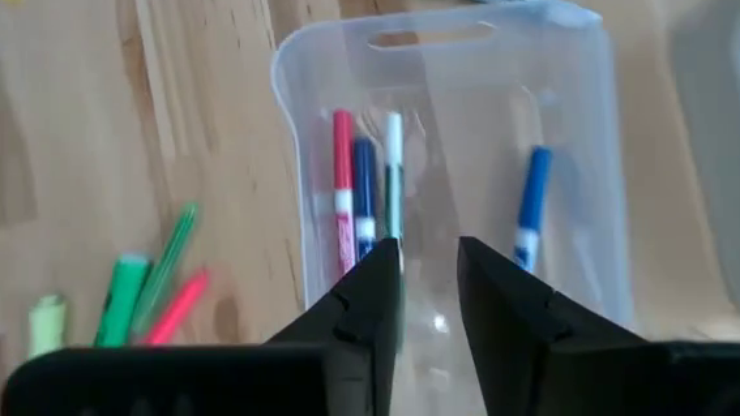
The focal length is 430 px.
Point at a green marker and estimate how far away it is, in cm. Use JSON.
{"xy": [153, 299], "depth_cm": 25.9}
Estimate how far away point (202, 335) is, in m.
0.263
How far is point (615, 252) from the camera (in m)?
0.239
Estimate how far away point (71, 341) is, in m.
0.272
